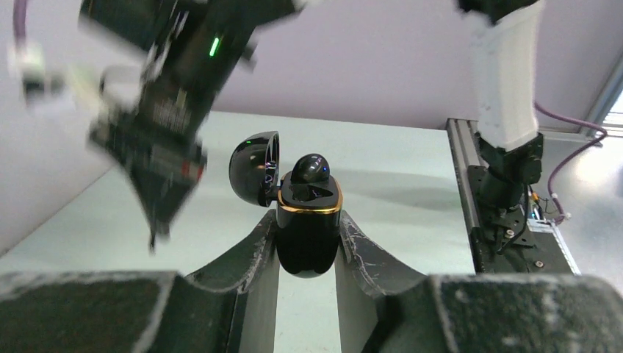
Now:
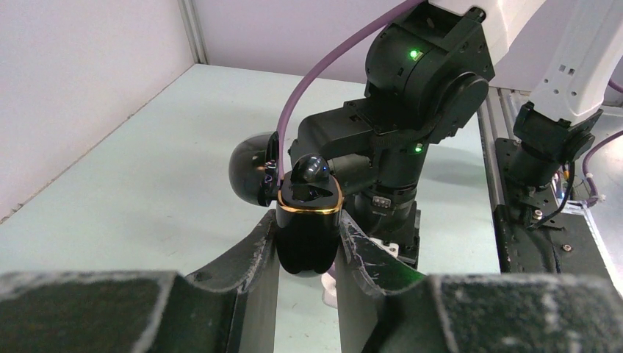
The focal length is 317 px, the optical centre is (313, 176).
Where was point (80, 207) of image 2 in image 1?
[67, 249]
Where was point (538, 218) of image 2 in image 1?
[510, 237]
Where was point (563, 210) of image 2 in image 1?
[533, 229]
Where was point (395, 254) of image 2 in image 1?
hidden
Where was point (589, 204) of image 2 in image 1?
[557, 222]
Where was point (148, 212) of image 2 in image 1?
[136, 250]
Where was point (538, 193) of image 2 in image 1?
[508, 214]
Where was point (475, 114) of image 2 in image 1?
[448, 145]
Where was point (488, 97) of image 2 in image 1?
[459, 129]
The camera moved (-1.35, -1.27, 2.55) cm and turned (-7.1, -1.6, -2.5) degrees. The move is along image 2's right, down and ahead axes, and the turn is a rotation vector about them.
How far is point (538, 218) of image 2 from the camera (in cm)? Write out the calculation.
Same point in image 1: (510, 237)
Lens distortion: small
With the camera's turn undone = (510, 237) rotated by (7.1, 1.6, 2.5) degrees = (517, 206)
Parallax in x = 517 - 538 = -21 px
Pixels from centre = 517 - 313 = 204 px
Depth = (focal length * move right - pixels from centre * move ahead) / parallax = (317 * (-1.35) - 204 * 2.55) / (-21) = (-427.95 - 520.2) / (-21) = -948.15 / (-21) = 45.1 cm
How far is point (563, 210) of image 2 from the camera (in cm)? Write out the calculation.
Same point in image 1: (533, 229)
Lens distortion: small
With the camera's turn undone = (533, 229) rotated by (7.1, 1.6, 2.5) degrees = (541, 200)
Parallax in x = 541 - 563 = -22 px
Pixels from centre = 541 - 313 = 228 px
Depth = (focal length * move right - pixels from centre * move ahead) / parallax = (317 * (-1.35) - 228 * 2.55) / (-22) = (-427.95 - 581.4) / (-22) = -1009.35 / (-22) = 45.9 cm
